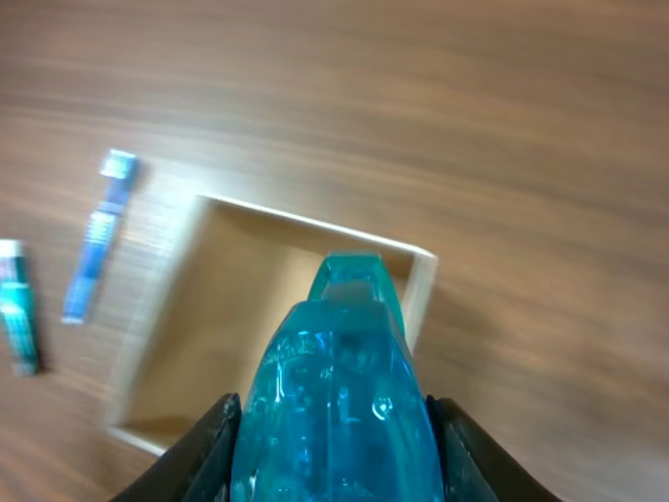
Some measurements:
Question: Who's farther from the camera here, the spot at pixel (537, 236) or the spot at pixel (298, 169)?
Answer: the spot at pixel (298, 169)

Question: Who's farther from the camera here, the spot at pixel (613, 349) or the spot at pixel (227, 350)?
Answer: the spot at pixel (227, 350)

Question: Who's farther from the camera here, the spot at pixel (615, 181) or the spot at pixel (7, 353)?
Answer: the spot at pixel (7, 353)

